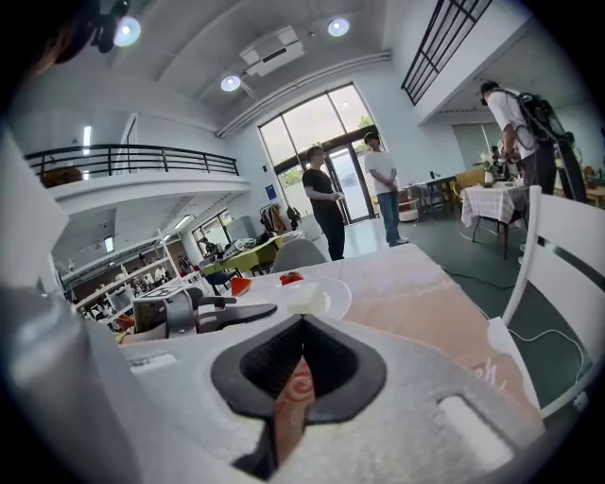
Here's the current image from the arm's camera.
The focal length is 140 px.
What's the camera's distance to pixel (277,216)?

4131 millimeters

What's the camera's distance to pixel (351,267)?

383 millimeters

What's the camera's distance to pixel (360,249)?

2447 millimeters

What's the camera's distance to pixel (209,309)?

142 millimeters

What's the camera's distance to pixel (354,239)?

2994 millimeters

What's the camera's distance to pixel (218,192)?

3446 millimeters

